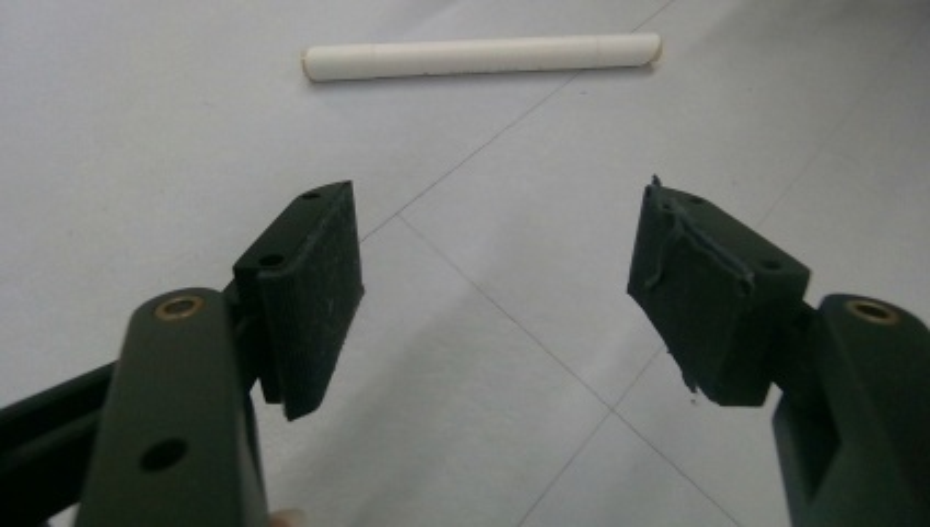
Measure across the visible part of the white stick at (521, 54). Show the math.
Real size ≈ 14.3 cm
Opposite edges: (303, 65), (660, 48)
Size in the image = √((660 - 303)² + (65 - 48)²) = 357 px
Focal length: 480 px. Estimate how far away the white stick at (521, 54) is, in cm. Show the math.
Distance = focal length × real size / size in the image = 480 × 14.3 / 357 = 19.2 cm
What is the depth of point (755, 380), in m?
0.08
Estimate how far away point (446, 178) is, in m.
0.17
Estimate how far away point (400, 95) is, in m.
0.19
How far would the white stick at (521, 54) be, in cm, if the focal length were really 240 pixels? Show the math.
Distance = focal length × real size / size in the image = 240 × 14.3 / 357 = 9.6 cm
